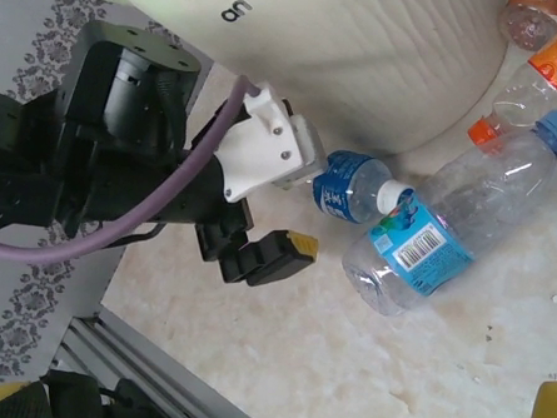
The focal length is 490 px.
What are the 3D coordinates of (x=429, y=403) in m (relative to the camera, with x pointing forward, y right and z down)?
(0.371, 0.116, 0.150)

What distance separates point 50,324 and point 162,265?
245 millimetres

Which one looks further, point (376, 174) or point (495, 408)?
point (376, 174)

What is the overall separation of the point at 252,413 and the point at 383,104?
0.319m

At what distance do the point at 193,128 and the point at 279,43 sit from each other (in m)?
0.463

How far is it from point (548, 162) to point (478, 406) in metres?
0.183

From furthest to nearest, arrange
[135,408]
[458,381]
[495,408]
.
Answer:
[135,408] → [458,381] → [495,408]

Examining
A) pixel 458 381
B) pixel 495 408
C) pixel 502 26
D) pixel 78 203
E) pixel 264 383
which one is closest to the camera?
pixel 78 203

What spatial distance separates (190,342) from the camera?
58.7cm

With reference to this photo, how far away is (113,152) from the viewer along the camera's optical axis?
30.6 cm

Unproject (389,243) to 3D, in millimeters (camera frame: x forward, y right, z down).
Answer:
(370, 84, 26)

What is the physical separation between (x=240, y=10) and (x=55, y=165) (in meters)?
0.153

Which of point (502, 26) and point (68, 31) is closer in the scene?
point (502, 26)

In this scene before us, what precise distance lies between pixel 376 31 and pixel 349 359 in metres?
0.273

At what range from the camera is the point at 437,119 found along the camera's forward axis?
17.43 inches

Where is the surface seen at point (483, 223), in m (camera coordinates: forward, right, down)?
(0.368, 0.155, 0.011)

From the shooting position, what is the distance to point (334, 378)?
43.6 centimetres

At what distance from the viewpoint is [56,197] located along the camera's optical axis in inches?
11.44

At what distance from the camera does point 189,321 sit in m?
0.606

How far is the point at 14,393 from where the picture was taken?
84 mm

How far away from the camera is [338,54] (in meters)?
0.363

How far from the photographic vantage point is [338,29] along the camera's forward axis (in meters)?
0.345
